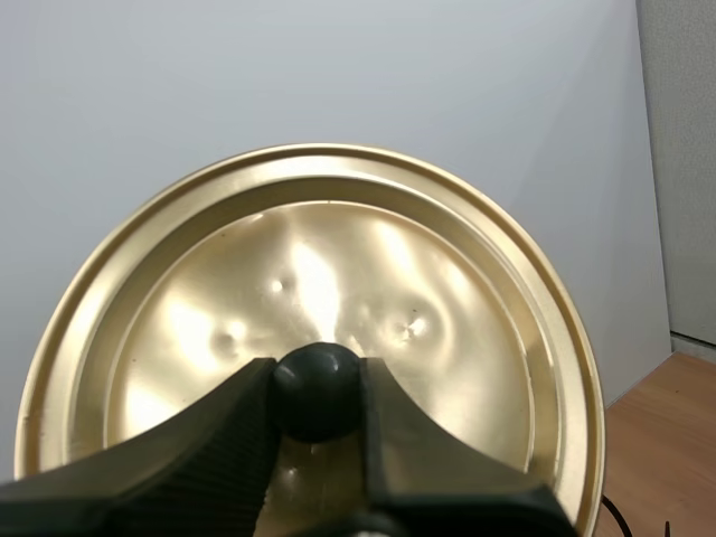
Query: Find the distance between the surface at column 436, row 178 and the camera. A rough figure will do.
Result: 6 in
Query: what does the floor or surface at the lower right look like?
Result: brown wood
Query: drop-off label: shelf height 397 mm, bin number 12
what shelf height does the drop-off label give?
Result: 397 mm
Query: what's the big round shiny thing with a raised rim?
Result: a gold metal lid or pan
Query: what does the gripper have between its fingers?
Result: a round black knob
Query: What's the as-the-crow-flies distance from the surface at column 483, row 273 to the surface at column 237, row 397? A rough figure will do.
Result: 4 in
